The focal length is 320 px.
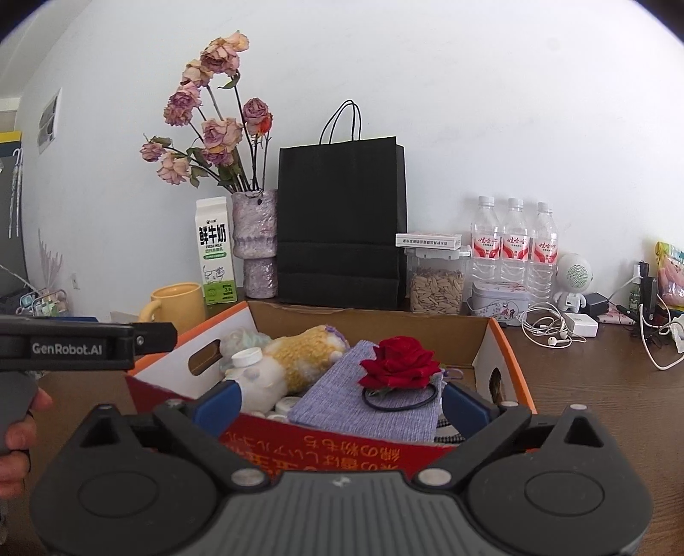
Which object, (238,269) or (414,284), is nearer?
(414,284)

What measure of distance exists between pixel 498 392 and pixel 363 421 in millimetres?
141

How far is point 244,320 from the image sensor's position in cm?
41.7

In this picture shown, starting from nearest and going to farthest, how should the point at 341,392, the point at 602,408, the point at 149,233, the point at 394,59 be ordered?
the point at 341,392 < the point at 602,408 < the point at 394,59 < the point at 149,233

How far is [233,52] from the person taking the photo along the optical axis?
1.212 ft

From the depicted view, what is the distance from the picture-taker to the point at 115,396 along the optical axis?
0.311 m

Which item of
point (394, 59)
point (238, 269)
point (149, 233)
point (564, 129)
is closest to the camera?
point (564, 129)

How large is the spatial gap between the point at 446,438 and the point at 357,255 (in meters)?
0.445

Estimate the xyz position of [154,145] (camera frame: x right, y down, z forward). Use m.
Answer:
(-0.449, -0.392, 0.590)

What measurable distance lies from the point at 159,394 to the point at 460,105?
70.0cm

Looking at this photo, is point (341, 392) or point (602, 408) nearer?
point (341, 392)

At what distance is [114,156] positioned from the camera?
0.891 meters

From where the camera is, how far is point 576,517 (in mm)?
35

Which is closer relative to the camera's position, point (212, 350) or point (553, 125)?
point (212, 350)

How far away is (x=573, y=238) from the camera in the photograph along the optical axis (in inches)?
20.87

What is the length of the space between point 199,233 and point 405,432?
59.9 cm

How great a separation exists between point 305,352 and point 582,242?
62.0 cm

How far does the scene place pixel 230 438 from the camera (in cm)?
20.5

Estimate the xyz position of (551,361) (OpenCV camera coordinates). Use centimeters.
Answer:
(29.7, 7.5, 37.7)

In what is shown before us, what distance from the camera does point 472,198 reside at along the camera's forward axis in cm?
58.7

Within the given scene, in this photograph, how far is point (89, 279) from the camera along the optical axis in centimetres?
115.1

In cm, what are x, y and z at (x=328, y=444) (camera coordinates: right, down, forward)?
(-0.9, 8.1, 17.9)

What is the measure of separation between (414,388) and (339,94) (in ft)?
2.173
